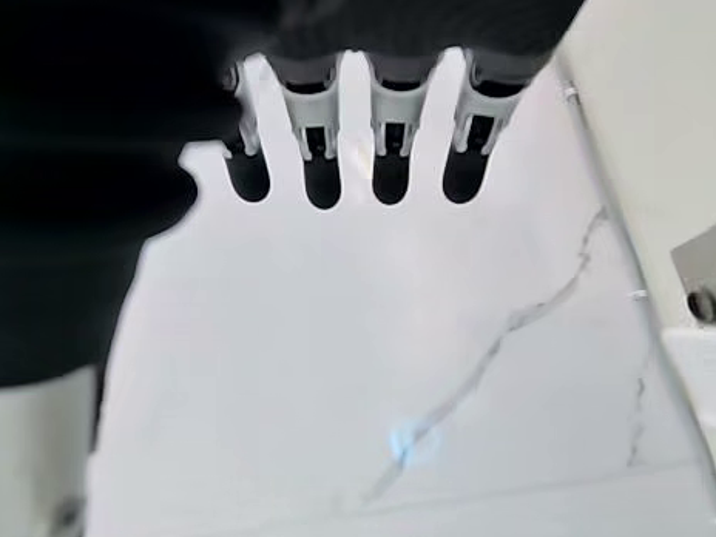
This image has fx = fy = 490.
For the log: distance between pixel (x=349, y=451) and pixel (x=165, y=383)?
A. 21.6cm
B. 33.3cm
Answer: A.
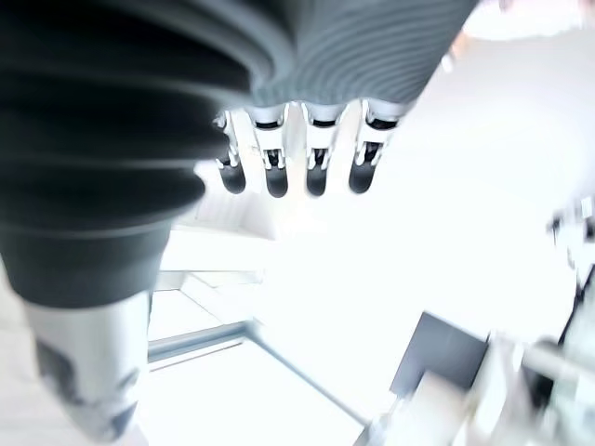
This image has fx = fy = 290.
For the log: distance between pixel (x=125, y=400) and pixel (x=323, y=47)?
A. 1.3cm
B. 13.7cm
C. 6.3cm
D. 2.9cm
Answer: B.
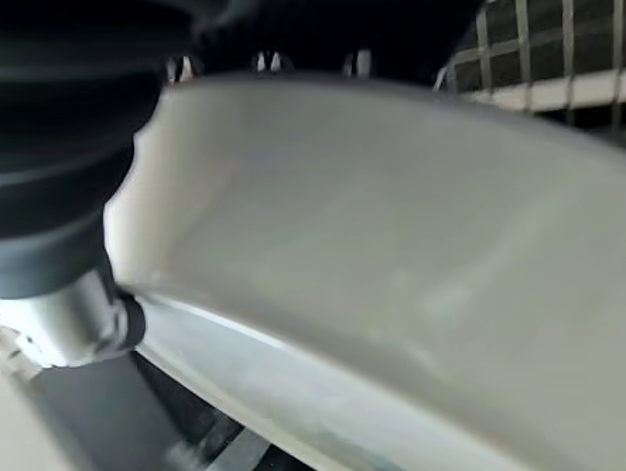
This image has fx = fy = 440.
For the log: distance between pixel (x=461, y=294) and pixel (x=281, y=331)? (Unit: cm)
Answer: 2.8cm
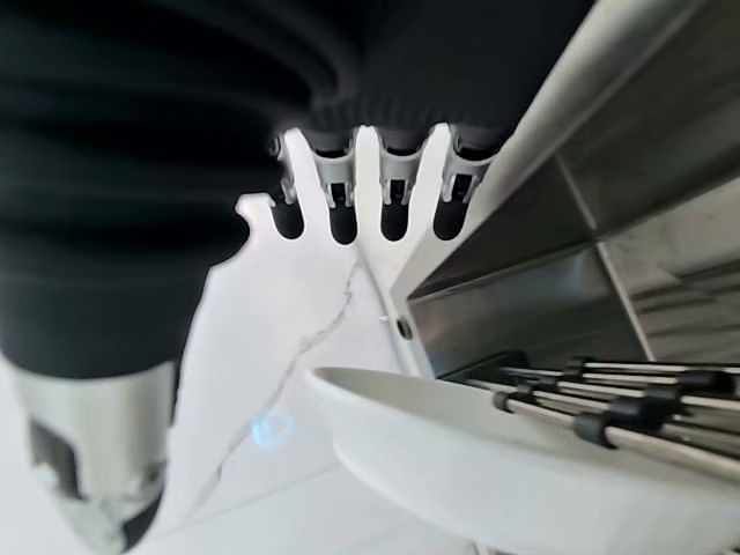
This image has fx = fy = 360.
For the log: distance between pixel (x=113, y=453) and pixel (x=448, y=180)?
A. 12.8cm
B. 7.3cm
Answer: A.
